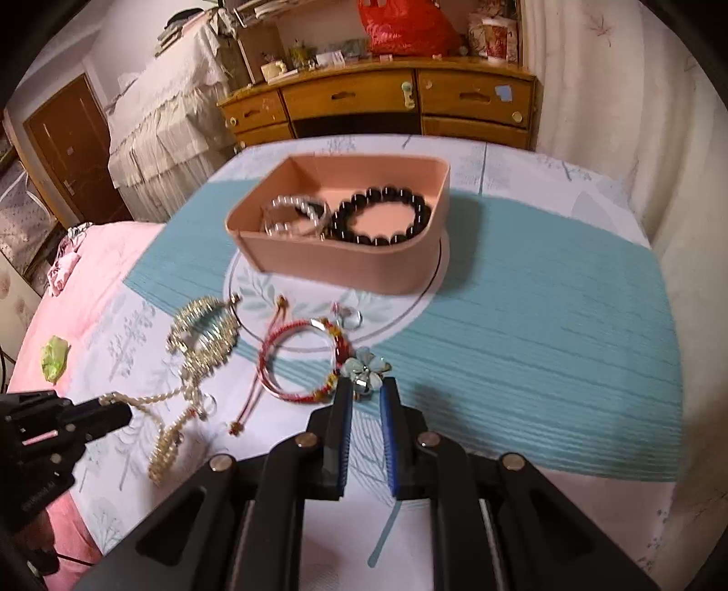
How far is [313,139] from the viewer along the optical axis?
1.316 ft

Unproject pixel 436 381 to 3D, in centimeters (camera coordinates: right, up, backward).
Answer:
(4.3, -4.1, -15.9)

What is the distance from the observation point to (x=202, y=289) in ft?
0.800

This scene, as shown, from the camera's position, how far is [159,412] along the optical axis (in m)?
0.177

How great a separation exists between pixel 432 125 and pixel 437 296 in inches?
30.71

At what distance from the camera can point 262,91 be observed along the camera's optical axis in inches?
29.12

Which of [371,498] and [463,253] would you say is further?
[463,253]

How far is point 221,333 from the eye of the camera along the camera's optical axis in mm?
203

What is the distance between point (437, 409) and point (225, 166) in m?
0.529

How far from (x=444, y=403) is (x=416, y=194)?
0.592ft

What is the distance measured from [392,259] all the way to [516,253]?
11.3 centimetres

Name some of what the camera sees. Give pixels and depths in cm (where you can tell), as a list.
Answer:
- red bracelet [300,359]
- box [346,268]: 18.7 cm
- pale bead bracelet [293,216]
- black bead bracelet [381,216]

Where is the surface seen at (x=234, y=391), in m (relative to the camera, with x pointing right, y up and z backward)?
(-0.094, -0.056, -0.178)

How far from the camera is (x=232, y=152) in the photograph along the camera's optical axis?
3.536 ft

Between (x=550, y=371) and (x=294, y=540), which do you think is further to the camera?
(x=550, y=371)

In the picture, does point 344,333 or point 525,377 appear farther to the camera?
point 344,333

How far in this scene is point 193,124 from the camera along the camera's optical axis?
2.783 feet

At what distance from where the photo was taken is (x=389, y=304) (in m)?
0.195
